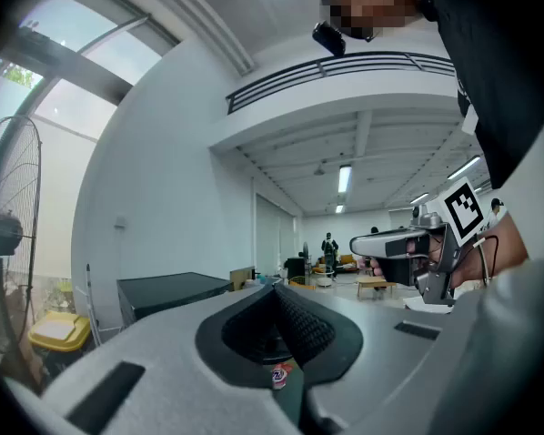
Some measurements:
- Distance of the spot at pixel (223, 197) from the lens? A rough figure will do. Write numbers in words.
- One hundred eighty-five centimetres.
- Estimate the camera's range to the spot at pixel (295, 145). A rough figure will do. Write numbers in words.
- Two hundred three centimetres.
- When you look at this photo, can you tell me which of the two, the spot at pixel (192, 294) or the spot at pixel (234, 176), is positioned farther away from the camera that took it?
- The spot at pixel (234, 176).
- If I'm looking through this camera, how far away is the spot at pixel (186, 229)? A rough figure will do. Write numbers in words.
- One hundred thirty-one centimetres.
- Determine whether the spot at pixel (279, 194) is positioned at a distance of less than 200 centimetres from the camera. (Y/N)
- N.
